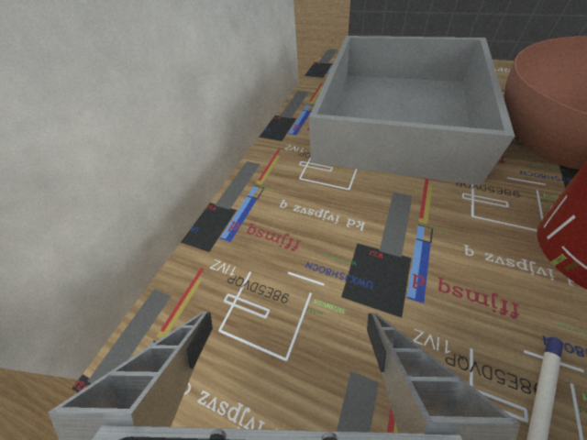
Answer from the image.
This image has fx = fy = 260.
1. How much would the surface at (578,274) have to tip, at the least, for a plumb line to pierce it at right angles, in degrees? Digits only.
82
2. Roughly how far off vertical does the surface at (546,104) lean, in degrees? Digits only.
3
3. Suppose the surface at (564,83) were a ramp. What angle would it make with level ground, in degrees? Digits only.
54
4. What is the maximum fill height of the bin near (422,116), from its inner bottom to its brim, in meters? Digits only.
0.053
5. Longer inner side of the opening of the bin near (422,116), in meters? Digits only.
0.197
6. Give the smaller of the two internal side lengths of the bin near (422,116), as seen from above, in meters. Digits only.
0.166
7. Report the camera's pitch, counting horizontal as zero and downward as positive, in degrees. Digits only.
53
